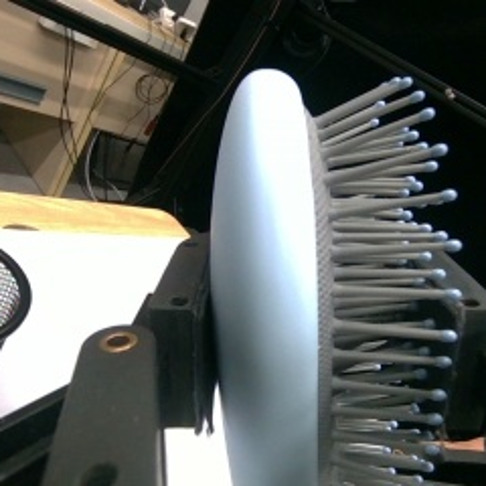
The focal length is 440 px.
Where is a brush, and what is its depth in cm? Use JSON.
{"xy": [337, 351], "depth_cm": 8.0}
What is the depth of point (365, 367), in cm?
8.1
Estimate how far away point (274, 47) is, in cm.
139.8
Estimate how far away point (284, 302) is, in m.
0.071
